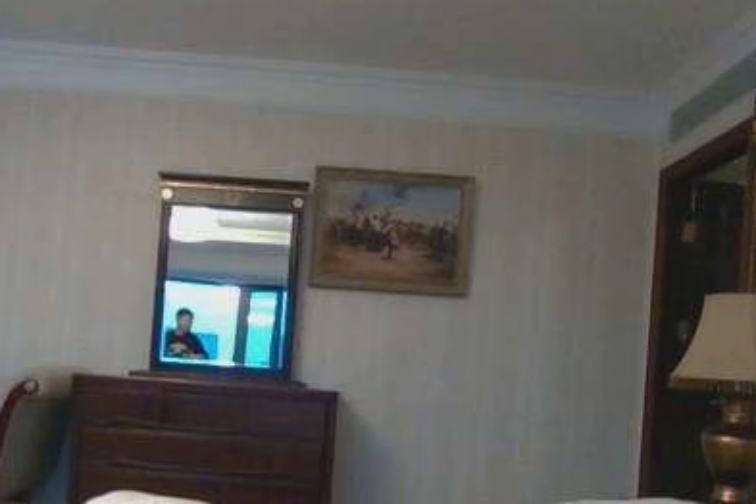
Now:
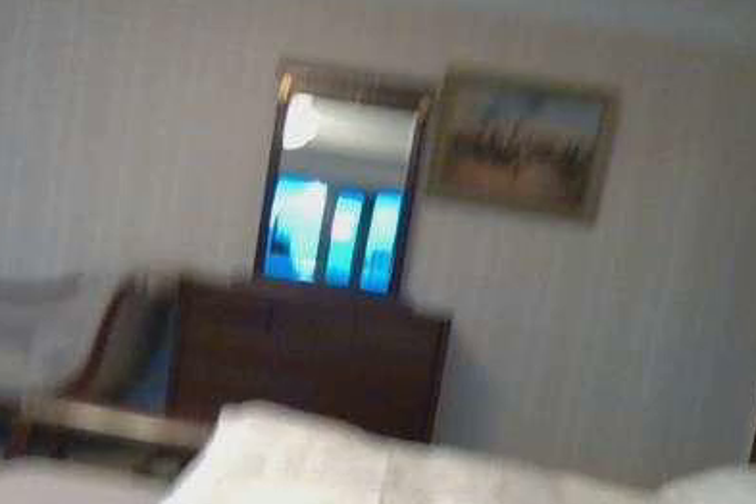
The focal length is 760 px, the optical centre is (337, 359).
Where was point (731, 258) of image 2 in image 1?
[595, 317]
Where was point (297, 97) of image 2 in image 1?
[178, 205]
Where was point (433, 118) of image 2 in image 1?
[308, 212]
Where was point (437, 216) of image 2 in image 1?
[321, 301]
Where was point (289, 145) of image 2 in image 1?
[175, 240]
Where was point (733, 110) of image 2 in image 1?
[578, 185]
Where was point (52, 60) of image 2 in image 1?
out of view
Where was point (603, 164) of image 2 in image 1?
[468, 242]
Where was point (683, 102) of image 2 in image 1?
[533, 182]
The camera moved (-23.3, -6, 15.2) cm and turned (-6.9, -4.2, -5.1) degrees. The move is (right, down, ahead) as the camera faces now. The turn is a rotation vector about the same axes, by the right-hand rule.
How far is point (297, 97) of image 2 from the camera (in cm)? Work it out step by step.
Match in image 1: (178, 205)
Lens distortion: small
Corrected for the turn = (178, 205) rotated by (6.9, 4.2, 5.1) degrees = (250, 98)
Parallax in x = 250 − 297 = -47 px
Pixels from centre = 250 − 337 = -87 px
Depth = (focal length × move right − pixels from centre × move ahead) / parallax = (760 × (-23.3) − (-87) × 15.2) / (-47) = (-17708 − (-1322.4)) / (-47) = -16385.6 / (-47) = 348.6 cm
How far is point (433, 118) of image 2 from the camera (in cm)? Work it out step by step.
Match in image 1: (308, 212)
Lens distortion: small
Corrected for the turn = (308, 212) rotated by (6.9, 4.2, 5.1) degrees = (381, 115)
Parallax in x = 381 − 433 = -52 px
Pixels from centre = 381 − 337 = 44 px
Depth = (focal length × move right − pixels from centre × move ahead) / parallax = (760 × (-23.3) − 44 × 15.2) / (-52) = (-17708 − 668.8) / (-52) = -18376.8 / (-52) = 353.4 cm
